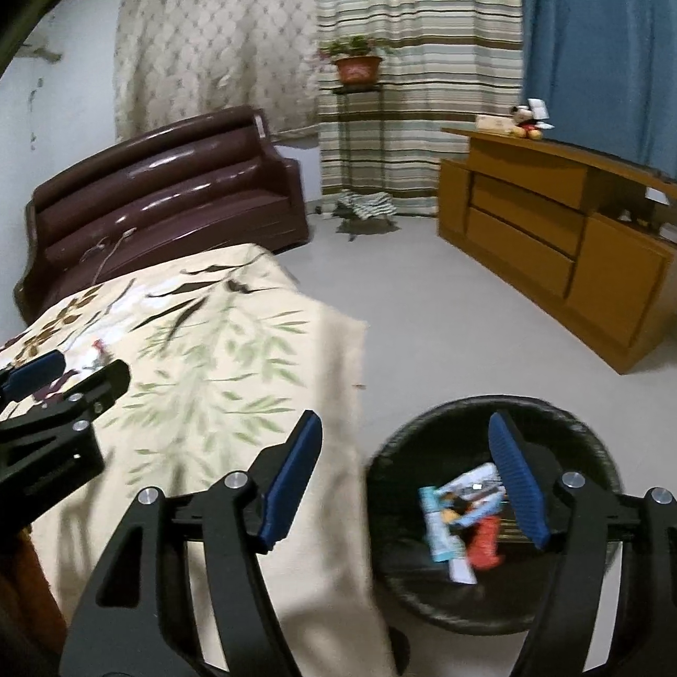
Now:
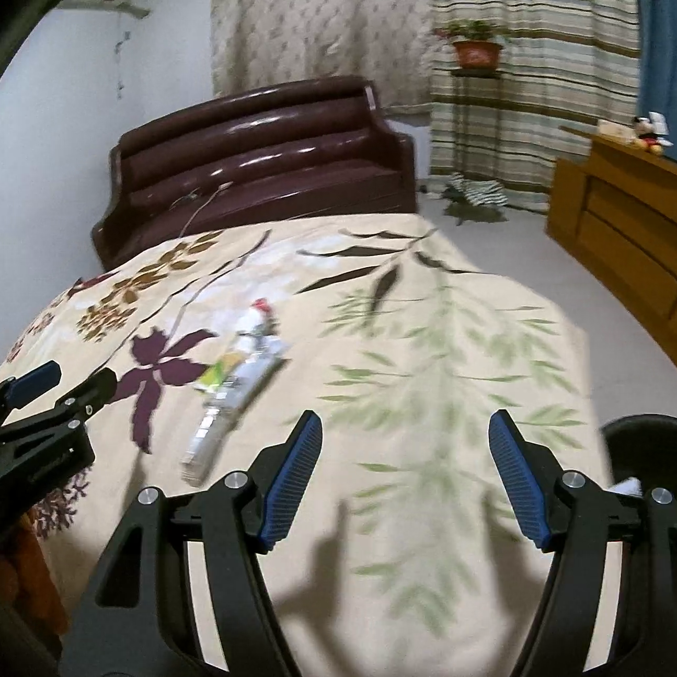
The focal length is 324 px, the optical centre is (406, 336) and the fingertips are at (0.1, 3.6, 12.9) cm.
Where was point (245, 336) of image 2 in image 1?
[87, 369]
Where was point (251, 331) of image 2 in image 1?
[91, 365]
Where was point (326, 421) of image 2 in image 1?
[123, 423]
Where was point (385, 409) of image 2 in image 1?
[156, 410]
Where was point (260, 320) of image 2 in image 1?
[96, 356]
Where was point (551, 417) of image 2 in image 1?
[262, 406]
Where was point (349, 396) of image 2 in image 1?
[138, 404]
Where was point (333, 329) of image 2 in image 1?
[142, 356]
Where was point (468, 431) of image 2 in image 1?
[199, 421]
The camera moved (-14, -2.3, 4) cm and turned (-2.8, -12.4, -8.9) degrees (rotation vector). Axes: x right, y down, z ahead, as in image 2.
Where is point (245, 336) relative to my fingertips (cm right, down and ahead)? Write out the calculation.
Match in image 1: (87, 369)
Lens distortion: too large to triangulate
Depth by eye ≈ 20.9 cm
Right of the camera ≈ -11.4 cm
Down from the camera ≈ 0.0 cm
Offset = (right, down, depth) − fingertips = (-11.4, 0.0, 20.9) − (0.1, 3.6, 12.9) = (-11.5, -3.6, 8.0) cm
Is that point where the fingertips would close? no
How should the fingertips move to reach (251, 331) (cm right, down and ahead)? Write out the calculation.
Match in image 1: (91, 365)
Lens distortion: too large to triangulate
Depth by eye ≈ 21.2 cm
Right of the camera ≈ -11.0 cm
Down from the camera ≈ -0.3 cm
Offset = (right, down, depth) − fingertips = (-11.0, -0.3, 21.2) − (0.1, 3.6, 12.9) = (-11.1, -3.9, 8.3) cm
Is that point where the fingertips would close? no
